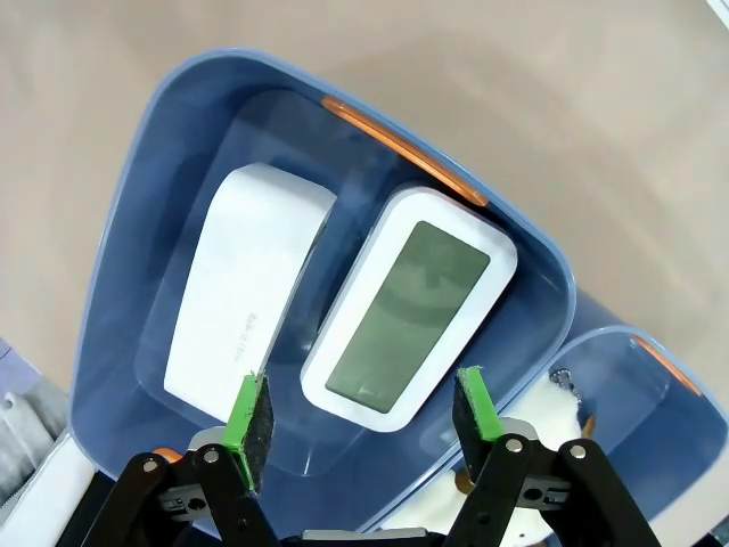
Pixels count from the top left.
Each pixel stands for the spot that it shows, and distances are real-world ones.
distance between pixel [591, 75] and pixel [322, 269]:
21cm
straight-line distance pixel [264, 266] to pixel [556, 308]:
13cm
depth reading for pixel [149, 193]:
18cm
